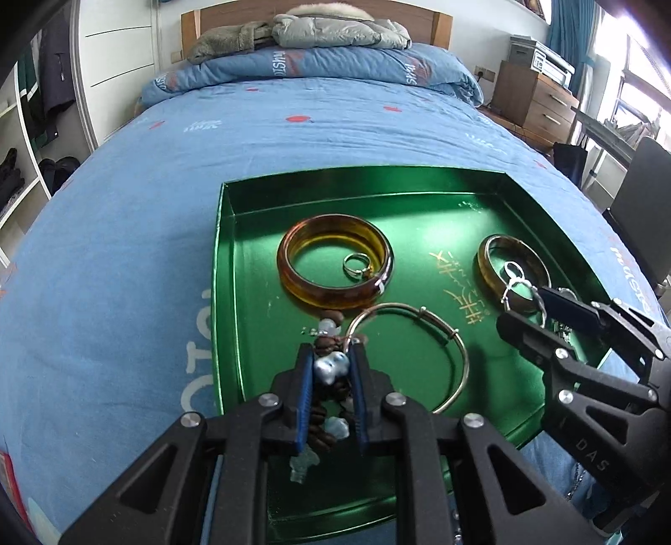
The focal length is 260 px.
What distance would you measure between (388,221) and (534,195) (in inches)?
11.56

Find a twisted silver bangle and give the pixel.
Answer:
(540, 304)

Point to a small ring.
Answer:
[356, 265]

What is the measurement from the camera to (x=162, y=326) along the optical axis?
13.5 cm

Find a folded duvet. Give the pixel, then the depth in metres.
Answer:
[319,62], 0.731 metres

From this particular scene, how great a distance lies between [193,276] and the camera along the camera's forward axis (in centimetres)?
15.9

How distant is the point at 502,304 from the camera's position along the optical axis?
0.513 ft

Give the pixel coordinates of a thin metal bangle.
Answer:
[461, 356]

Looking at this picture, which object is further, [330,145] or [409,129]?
[409,129]

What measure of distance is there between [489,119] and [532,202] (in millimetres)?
817

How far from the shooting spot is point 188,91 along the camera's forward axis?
720mm

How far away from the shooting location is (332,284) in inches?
6.34

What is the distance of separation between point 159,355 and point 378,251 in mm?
154

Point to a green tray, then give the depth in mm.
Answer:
(226, 260), 149 mm

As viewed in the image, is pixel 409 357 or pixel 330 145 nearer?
pixel 409 357

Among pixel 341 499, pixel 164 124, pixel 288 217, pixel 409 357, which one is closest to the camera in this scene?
pixel 341 499

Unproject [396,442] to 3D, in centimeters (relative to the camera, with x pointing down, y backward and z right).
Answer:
(4.6, -6.2, 1.8)

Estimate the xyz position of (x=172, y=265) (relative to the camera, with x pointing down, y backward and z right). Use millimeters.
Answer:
(-13, -165, -118)

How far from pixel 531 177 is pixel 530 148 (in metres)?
0.396

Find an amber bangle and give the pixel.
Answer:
[336,295]

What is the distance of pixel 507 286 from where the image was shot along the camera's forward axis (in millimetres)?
151

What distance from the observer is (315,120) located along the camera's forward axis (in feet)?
1.203

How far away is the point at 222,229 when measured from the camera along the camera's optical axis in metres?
0.152
